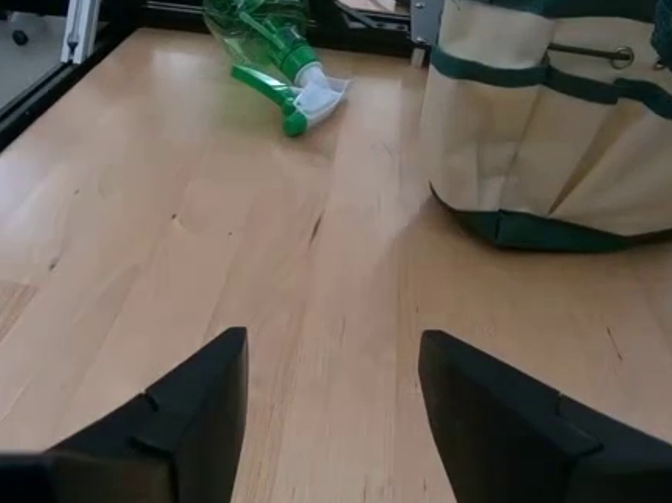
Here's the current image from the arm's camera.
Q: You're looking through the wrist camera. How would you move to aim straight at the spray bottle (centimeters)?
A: 3.6 to the left, then 8.2 up
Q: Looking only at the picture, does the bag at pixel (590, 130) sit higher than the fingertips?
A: yes
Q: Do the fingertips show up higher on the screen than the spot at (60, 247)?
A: no
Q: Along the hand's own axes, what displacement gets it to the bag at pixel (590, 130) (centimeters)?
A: 13.9 to the right, then 3.1 up, then 16.4 forward
